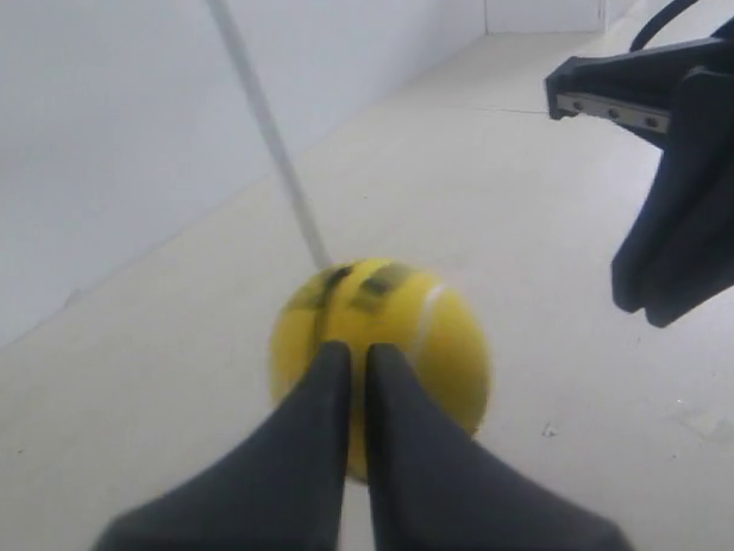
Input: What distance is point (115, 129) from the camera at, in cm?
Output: Roughly 58.5 cm.
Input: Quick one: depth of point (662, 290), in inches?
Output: Roughly 7.2 in.
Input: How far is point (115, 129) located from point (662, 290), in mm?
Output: Roughly 549 mm.
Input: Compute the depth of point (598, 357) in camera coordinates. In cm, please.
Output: Roughly 42.2 cm.
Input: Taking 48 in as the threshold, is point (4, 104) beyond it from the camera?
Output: No.
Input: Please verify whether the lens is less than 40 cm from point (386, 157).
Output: No.
